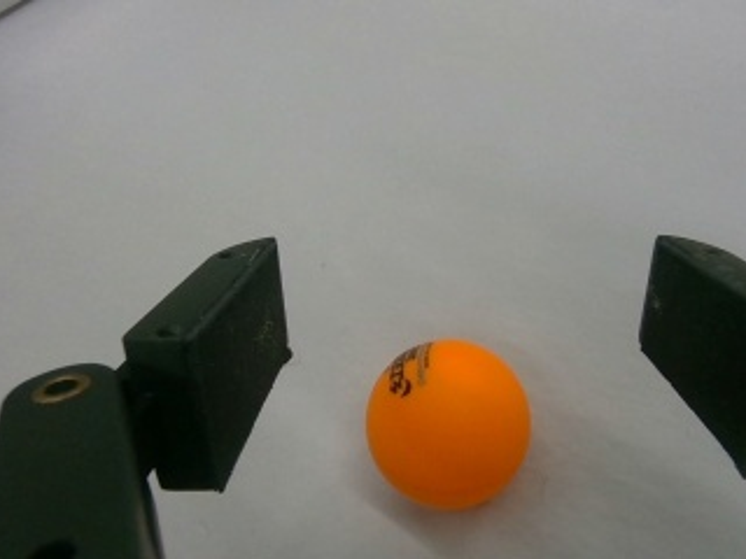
The orange ping-pong ball has a width of 3.9 cm.
From the viewpoint of this photo, the white counter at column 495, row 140 is 20.8 cm away.
Relative to the camera, the orange ping-pong ball sits at a depth of 11.3 cm.
